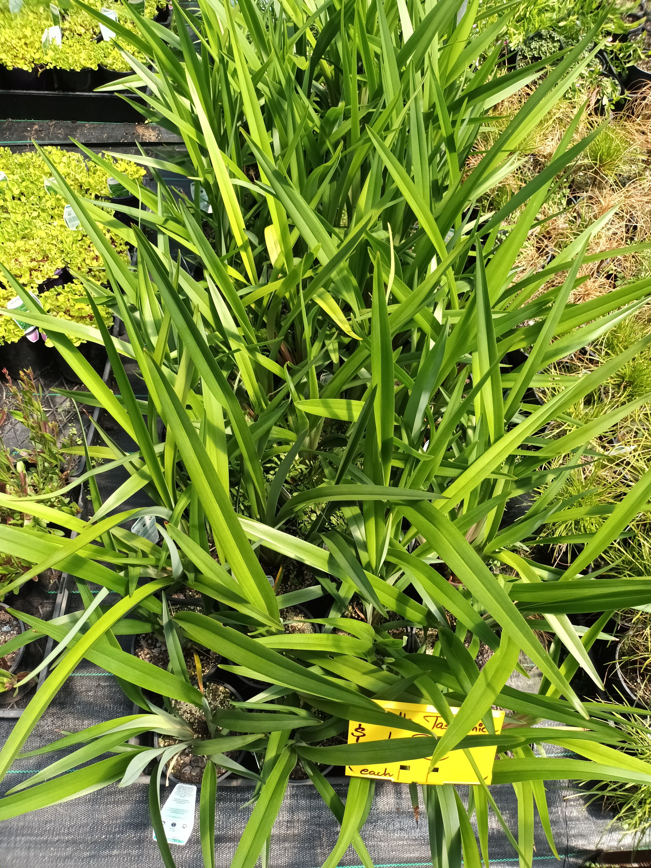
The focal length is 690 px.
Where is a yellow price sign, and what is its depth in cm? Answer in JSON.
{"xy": [420, 767], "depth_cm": 78.4}
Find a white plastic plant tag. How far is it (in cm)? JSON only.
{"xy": [179, 813], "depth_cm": 88.8}
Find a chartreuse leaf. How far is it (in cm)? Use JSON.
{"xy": [206, 362], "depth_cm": 77.6}
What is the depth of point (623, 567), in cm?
112.7
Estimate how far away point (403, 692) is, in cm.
78.3
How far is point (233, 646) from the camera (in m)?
0.69
